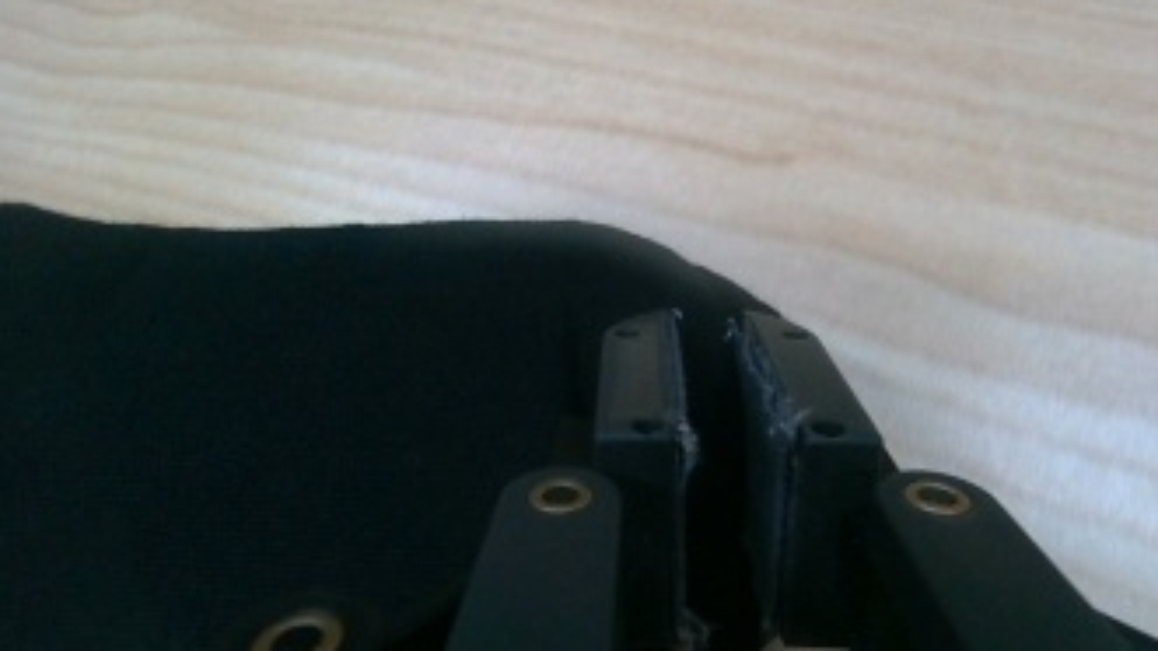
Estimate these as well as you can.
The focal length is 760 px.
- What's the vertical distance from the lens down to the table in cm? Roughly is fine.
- Roughly 11 centimetres.
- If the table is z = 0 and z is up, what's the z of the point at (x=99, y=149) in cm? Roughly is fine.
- Roughly 0 centimetres.
